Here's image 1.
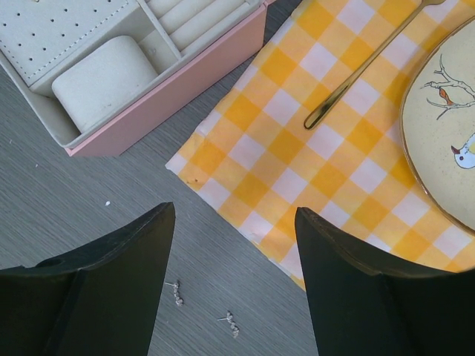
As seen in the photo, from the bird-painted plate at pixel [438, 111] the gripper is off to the left.
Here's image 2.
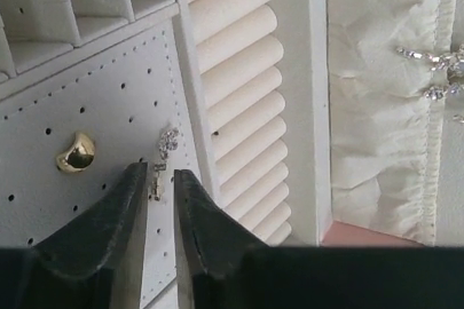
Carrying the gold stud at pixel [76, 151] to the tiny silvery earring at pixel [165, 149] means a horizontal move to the right in the frame.
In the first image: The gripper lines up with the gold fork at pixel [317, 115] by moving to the right.
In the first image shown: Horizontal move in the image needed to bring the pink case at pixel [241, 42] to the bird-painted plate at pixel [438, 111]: right.
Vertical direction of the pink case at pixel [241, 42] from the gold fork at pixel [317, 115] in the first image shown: up
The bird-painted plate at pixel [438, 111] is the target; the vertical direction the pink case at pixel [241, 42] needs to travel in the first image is down.
